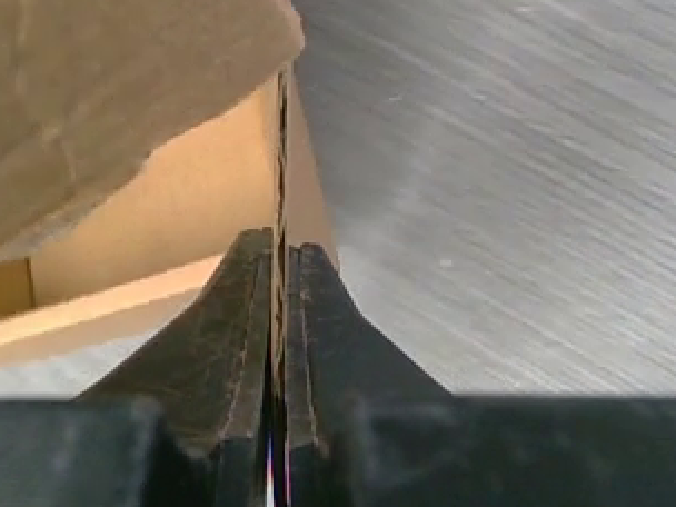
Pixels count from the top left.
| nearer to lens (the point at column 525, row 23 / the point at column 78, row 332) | the point at column 78, row 332 |
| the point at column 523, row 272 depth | 270 millimeters |
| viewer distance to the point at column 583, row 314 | 268 millimeters |
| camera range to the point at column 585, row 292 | 268 millimeters |
